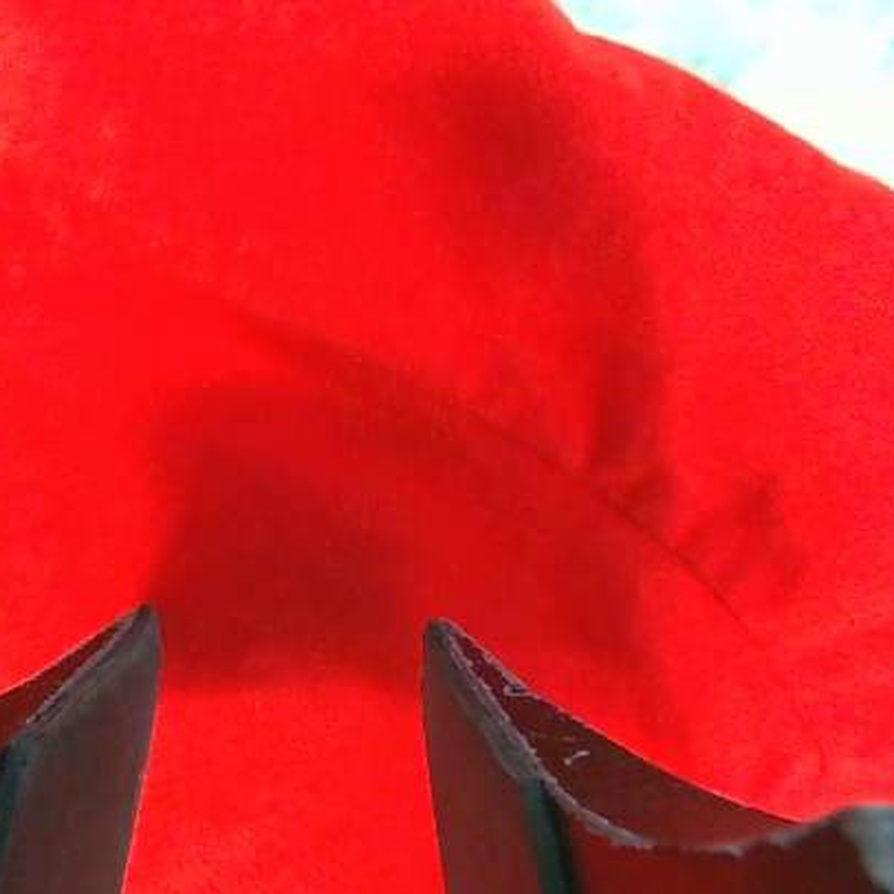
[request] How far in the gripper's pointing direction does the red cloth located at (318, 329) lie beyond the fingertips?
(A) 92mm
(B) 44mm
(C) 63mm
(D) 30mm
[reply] (D)
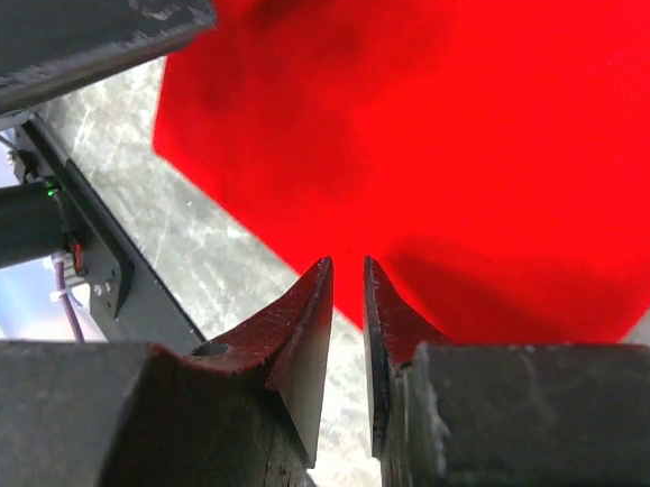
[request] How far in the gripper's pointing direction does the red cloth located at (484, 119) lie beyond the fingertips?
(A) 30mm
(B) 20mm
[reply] (A)
